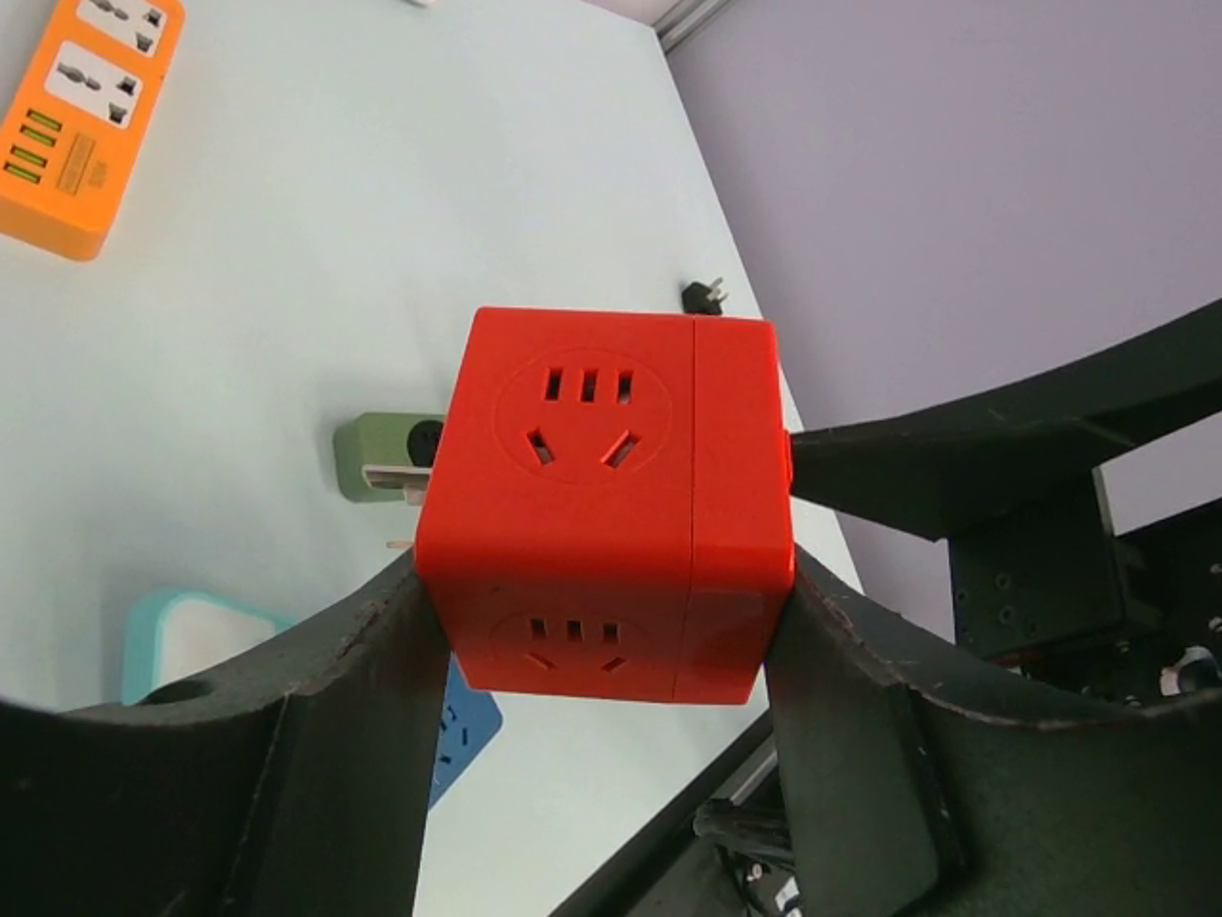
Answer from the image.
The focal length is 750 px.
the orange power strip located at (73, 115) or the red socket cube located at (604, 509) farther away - The orange power strip.
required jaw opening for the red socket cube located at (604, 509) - 2.2 inches.
